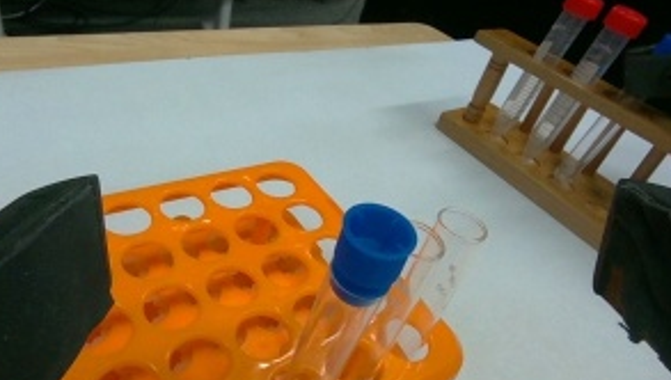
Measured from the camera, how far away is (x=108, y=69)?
0.36m

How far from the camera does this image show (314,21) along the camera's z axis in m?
2.27

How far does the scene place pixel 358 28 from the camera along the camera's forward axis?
0.62m

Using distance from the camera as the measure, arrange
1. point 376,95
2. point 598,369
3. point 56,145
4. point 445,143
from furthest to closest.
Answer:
point 376,95, point 445,143, point 56,145, point 598,369

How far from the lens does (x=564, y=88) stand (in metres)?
0.33

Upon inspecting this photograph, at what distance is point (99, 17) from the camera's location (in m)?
1.77

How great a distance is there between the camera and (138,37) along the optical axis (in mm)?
455

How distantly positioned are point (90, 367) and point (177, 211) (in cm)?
13.0

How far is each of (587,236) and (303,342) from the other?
27.0 centimetres

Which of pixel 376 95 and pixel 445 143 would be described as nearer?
pixel 445 143

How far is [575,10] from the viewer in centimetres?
32.0

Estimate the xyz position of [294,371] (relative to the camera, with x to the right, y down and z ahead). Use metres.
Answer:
(-0.012, 0.050, 0.138)

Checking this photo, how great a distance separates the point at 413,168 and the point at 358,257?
0.866 ft

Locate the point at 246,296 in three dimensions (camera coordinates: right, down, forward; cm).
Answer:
(-3.3, 3.9, 18.0)

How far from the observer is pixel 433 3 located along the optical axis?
4.402 feet

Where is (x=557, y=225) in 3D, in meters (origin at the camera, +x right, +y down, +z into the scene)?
(0.151, 0.024, 0.349)

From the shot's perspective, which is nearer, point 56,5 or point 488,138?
point 488,138

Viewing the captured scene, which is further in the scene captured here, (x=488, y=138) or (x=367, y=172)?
(x=488, y=138)

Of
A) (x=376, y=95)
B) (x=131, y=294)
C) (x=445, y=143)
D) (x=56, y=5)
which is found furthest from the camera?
(x=56, y=5)

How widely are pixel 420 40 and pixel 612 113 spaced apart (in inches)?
14.28

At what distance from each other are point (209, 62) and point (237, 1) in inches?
79.50

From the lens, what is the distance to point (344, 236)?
0.339 ft

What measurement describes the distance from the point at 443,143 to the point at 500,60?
7.4 cm
